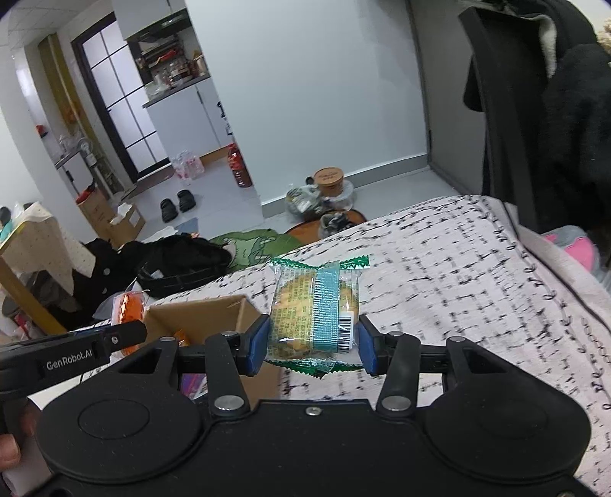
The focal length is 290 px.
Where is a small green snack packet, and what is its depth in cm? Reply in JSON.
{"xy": [315, 306], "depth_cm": 13.6}
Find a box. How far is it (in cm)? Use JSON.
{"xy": [124, 228], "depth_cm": 156.0}
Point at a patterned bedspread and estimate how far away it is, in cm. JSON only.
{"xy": [448, 271], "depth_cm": 33.9}
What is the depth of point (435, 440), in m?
0.042
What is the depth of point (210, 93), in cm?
195.3
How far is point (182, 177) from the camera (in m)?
2.189
